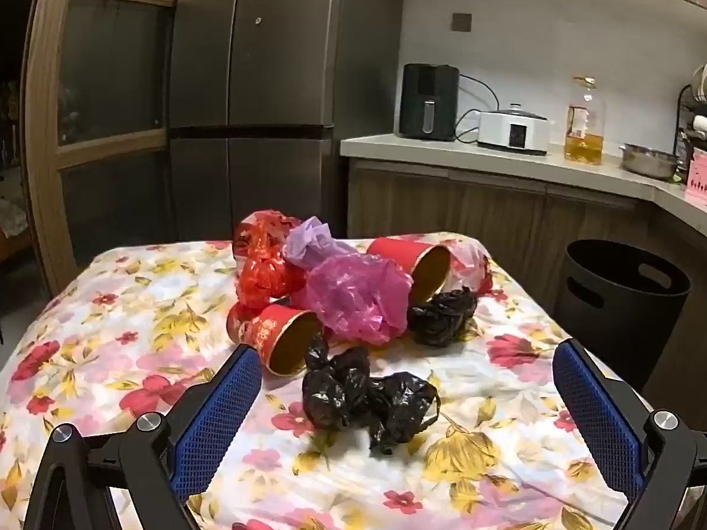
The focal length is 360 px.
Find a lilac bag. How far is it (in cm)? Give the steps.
Pixel: (309, 241)
Edges: (307, 219), (322, 261)
Apparent size = sqrt((322 - 307)**2 + (261 - 219)**2) = 45 px
Real size ~ 4.5 cm
Depth = focal length * real size / apparent size = 360 * 4.5 / 45 = 36.0 cm
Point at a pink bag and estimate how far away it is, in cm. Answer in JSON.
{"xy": [359, 303], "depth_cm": 34.5}
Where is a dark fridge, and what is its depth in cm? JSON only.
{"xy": [270, 49], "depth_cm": 90.3}
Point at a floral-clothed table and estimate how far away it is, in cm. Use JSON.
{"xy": [412, 527], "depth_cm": 20.0}
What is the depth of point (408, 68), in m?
1.271
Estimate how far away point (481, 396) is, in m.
0.330
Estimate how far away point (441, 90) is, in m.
1.276
